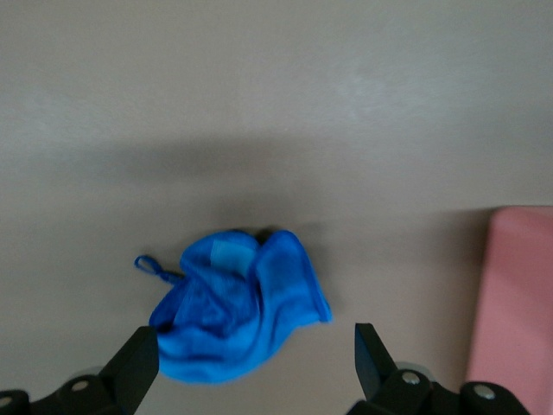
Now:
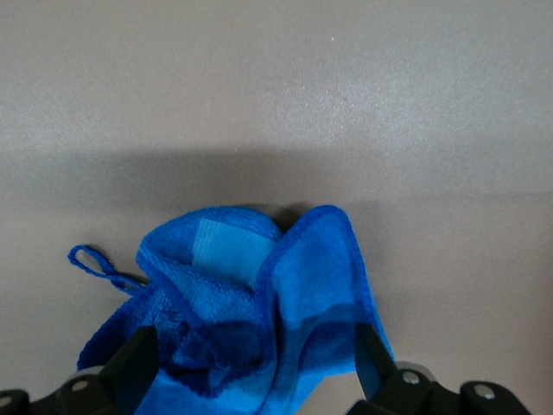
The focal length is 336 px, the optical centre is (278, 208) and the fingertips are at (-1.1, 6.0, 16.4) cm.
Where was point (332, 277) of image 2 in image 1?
[291, 269]
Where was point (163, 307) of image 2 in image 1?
[194, 290]
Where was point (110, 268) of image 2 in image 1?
[158, 268]
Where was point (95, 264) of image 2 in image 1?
[149, 266]
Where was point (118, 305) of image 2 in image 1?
[167, 291]
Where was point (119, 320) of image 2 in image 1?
[168, 300]
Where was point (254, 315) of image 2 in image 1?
[246, 293]
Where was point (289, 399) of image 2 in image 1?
[270, 340]
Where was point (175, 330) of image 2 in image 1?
[202, 303]
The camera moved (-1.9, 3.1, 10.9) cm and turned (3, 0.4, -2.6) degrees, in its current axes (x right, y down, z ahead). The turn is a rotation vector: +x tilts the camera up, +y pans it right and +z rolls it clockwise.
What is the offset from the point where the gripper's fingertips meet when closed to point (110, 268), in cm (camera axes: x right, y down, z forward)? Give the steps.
Same point in image 1: (158, 268)
Lens distortion: small
Without the rotation = (158, 268) rotated by (-3, -0.4, 2.6) degrees = (151, 281)
Shift in x = 151 − 110 = 41 px
Pixels from centre = 151 − 278 = -127 px
Depth = (focal length × move right − pixels from centre × move ahead) ÷ shift = (336 × (-1.9) − (-127) × 10.9) ÷ 41 = (-638.4 − (-1384.3)) ÷ 41 = 745.9 ÷ 41 = 18.2 cm
Right of the camera ≈ -9.3 cm
Down from the camera ≈ 3.2 cm
From the fingertips = (right, down, depth) − fingertips = (-9.3, 3.2, 18.2) − (-1.1, 6.0, 16.4) = (-8.2, -2.8, 1.8) cm
Between the fingers? no
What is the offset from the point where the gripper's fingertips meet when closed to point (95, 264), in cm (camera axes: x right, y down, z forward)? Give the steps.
Same point in image 1: (149, 266)
Lens distortion: small
Without the rotation = (149, 266) rotated by (-3, -0.4, 2.6) degrees = (142, 278)
Shift in x = 142 − 95 = 47 px
Pixels from centre = 142 − 278 = -136 px
Depth = (focal length × move right − pixels from centre × move ahead) ÷ shift = (336 × (-1.9) − (-136) × 10.9) ÷ 47 = (-638.4 − (-1482.4)) ÷ 47 = 844 ÷ 47 = 18.0 cm
Right of the camera ≈ -10.0 cm
Down from the camera ≈ 3.0 cm
From the fingertips = (right, down, depth) − fingertips = (-10.0, 3.0, 18.0) − (-1.1, 6.0, 16.4) = (-8.9, -3.0, 1.6) cm
Between the fingers? no
